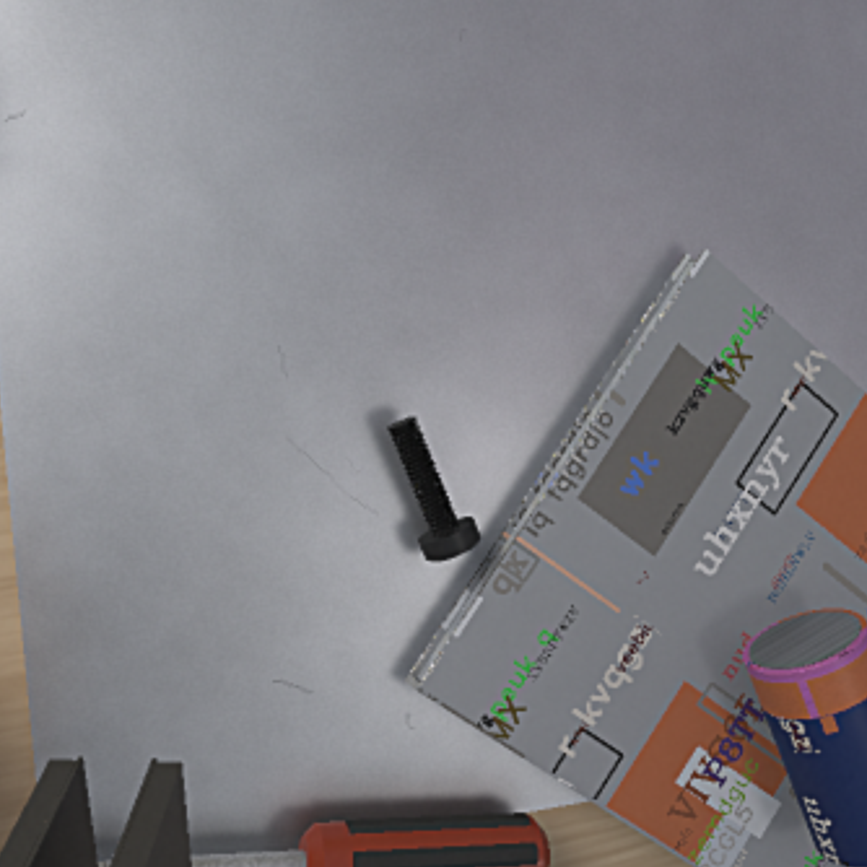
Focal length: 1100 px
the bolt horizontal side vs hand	right
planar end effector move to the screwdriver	right: 3 cm / down: 10 cm
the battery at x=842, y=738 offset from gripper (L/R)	right: 14 cm
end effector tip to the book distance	21 cm
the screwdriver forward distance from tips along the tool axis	10 cm
